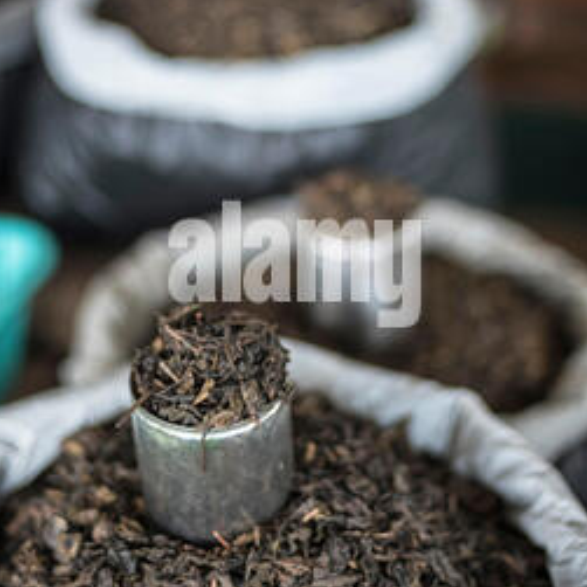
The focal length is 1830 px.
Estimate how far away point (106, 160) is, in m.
1.48
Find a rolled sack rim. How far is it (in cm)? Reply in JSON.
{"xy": [265, 80], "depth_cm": 140.1}
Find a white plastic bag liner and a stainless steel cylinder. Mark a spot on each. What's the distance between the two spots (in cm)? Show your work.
White plastic bag liner: at (447, 237), depth ≈ 139.0 cm
Stainless steel cylinder: at (213, 473), depth ≈ 99.9 cm
Offset across the image ≈ 21.4 cm
Depth offset = 139.0 − 99.9 = 39.1 cm
Distance = √(offset across the image² + depth offset²) = √(21.4² + 39.1²) = 44.6 cm
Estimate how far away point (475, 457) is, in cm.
109.6
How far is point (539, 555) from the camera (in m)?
1.05
